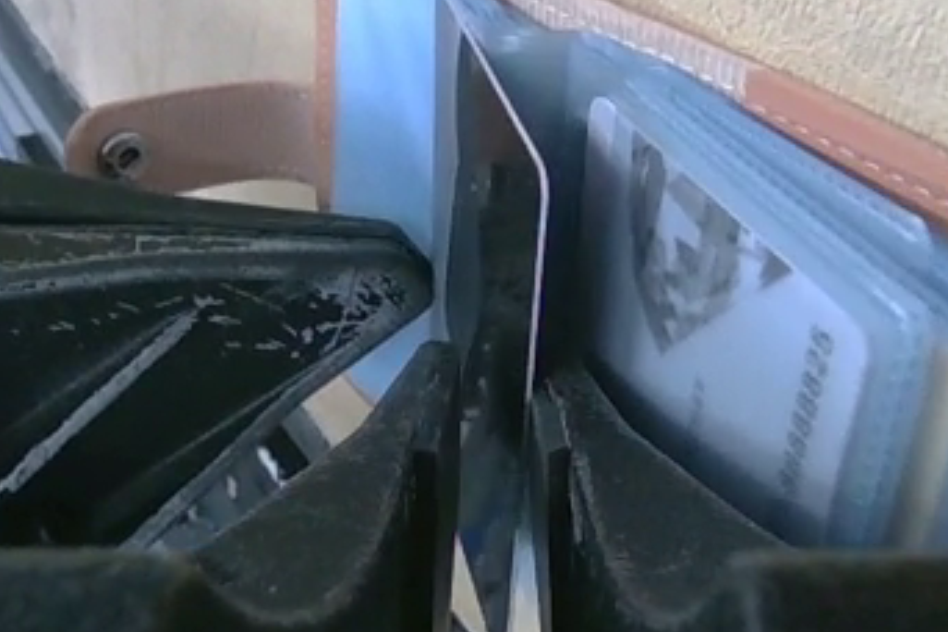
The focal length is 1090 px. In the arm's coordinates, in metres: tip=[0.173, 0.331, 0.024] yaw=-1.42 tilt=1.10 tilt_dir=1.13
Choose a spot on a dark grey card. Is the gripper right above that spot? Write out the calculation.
Dark grey card: pixel (500, 192)
Where the gripper would land: (579, 338)
Gap right in the image ≈ 0.003 m
Gap up in the image ≈ 0.025 m
Image right, in the arm's axes = (cos(yaw), sin(yaw)) = (cos(-1.42), sin(-1.42)) = (0.150, -0.989)
Image up, in the arm's axes = (-sin(yaw), cos(yaw)) = (0.989, 0.150)
Move = gap right × image right + gap up × image up = 0.003 × (0.150, -0.989) + 0.025 × (0.989, 0.150) = (0.025, 0.001) m
New position = tip + move = (0.173, 0.331) + (0.025, 0.001) = (0.198, 0.332) m
Length of the move = √(0.025² + 0.001²) = 0.025 m
Lined up (within 0.02 m)? 0.025 ≥ 0.02, so no
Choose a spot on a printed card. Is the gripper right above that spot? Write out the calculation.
Printed card: pixel (735, 331)
Where the gripper would land: (579, 338)
Gap right in the image ≈ 0.045 m
Gap up in the image ≈ 0.024 m
Image right, in the arm's axes = (cos(yaw), sin(yaw)) = (cos(-1.42), sin(-1.42)) = (0.150, -0.989)
Image up, in the arm's axes = (-sin(yaw), cos(yaw)) = (0.989, 0.150)
Move = gap right × image right + gap up × image up = 0.045 × (0.150, -0.989) + 0.024 × (0.989, 0.150) = (0.030, -0.041) m
New position = tip + move = (0.173, 0.331) + (0.030, -0.041) = (0.203, 0.290) m
Length of the move = √(0.030² + (-0.041)²) = 0.051 m
Lined up (within 0.02 m)? 0.051 ≥ 0.02, so no
